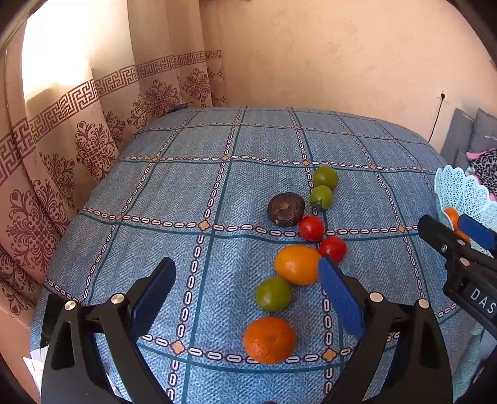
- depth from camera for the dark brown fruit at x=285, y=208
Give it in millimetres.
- 198 millimetres
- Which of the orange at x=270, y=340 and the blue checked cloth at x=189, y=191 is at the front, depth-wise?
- The orange
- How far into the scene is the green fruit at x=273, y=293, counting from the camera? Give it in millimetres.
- 137 millimetres
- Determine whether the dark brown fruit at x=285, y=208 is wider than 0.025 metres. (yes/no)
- Yes
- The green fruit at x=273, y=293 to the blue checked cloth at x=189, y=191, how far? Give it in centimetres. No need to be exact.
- 17 centimetres
